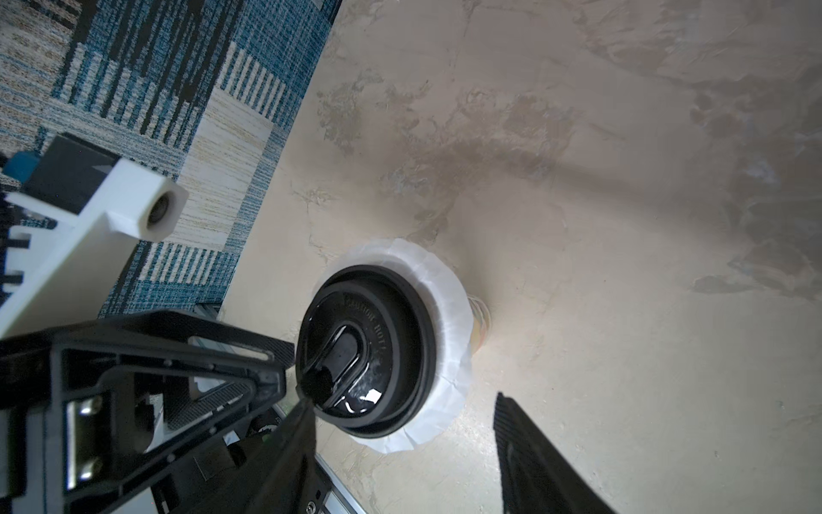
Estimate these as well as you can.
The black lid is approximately 79mm in width.
